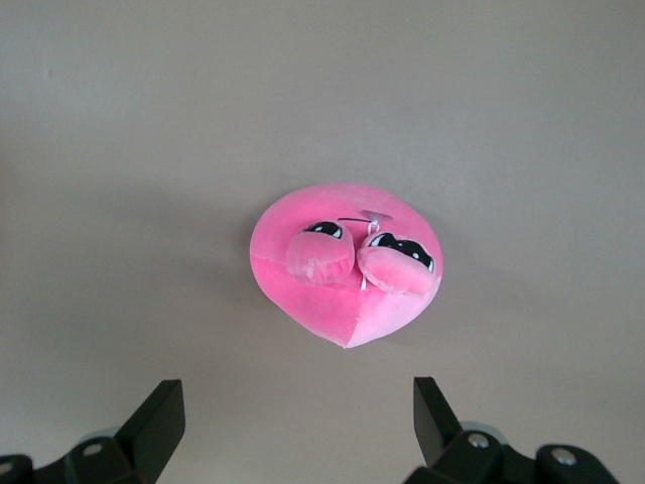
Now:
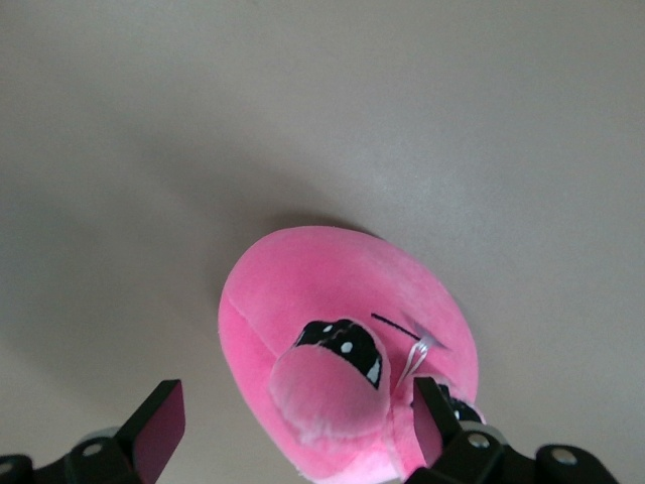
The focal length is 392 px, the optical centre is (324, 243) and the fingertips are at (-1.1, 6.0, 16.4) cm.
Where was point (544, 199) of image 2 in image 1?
[441, 111]
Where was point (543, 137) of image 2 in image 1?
[421, 71]
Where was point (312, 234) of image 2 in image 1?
[290, 195]
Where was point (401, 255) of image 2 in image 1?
[351, 185]
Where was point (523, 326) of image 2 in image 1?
[469, 203]
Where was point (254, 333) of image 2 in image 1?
[275, 262]
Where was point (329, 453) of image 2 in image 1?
[344, 307]
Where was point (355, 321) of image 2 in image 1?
[324, 220]
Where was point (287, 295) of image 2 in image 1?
[285, 231]
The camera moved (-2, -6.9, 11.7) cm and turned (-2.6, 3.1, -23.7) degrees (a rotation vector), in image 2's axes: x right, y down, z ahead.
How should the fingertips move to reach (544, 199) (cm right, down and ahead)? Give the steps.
Match in image 1: (441, 111)
Lens distortion: small
Without the rotation = (441, 111) rotated by (2.6, -3.1, 23.7) degrees = (466, 148)
Shift in x = 466 - 544 = -78 px
Pixels from centre = 466 - 324 = 142 px
Depth = (focal length × move right - pixels from centre × move ahead) / shift = (392 × (-2) - 142 × 11.7) / (-78) = (-784 - 1661.4) / (-78) = -2445.4 / (-78) = 31.4 cm
Right of the camera ≈ 17.9 cm
Down from the camera ≈ -3.6 cm
From the fingertips = (right, down, depth) - fingertips = (17.9, -3.6, 31.4) - (-1.1, 6.0, 16.4) = (19.0, -9.6, 15.0) cm
Between the fingers? no
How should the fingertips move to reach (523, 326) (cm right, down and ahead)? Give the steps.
Match in image 1: (469, 203)
Lens distortion: small
Without the rotation = (469, 203) rotated by (2.6, -3.1, 23.7) degrees = (454, 243)
Shift in y = 243 - 326 = -83 px
Pixels from centre = 243 - 243 = 0 px
Depth = (focal length × move down - pixels from centre × move ahead) / shift = (392 × (-6.9) - 0 × 11.7) / (-83) = (-2704.8 - 0) / (-83) = -2704.8 / (-83) = 32.6 cm
Right of the camera ≈ 16.8 cm
Down from the camera ≈ 6.9 cm
From the fingertips = (right, down, depth) - fingertips = (16.8, 6.9, 32.6) - (-1.1, 6.0, 16.4) = (17.9, 0.9, 16.2) cm
Between the fingers? no
